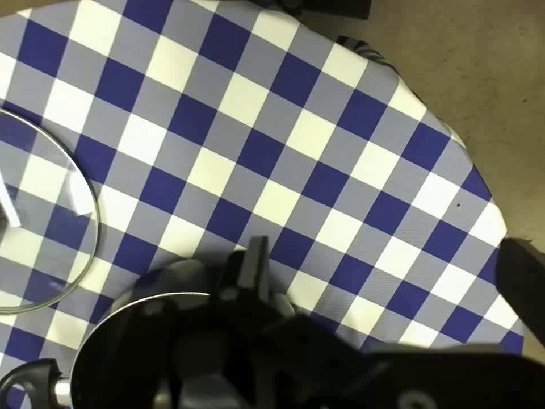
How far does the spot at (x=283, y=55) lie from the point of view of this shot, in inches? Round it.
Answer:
It's 17 in away.
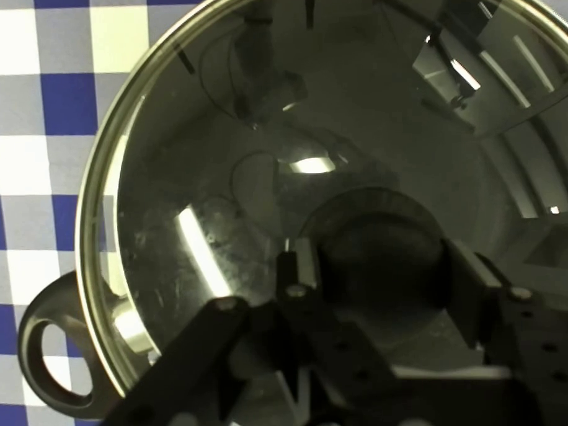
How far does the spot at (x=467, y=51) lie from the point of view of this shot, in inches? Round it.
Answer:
It's 8 in away.
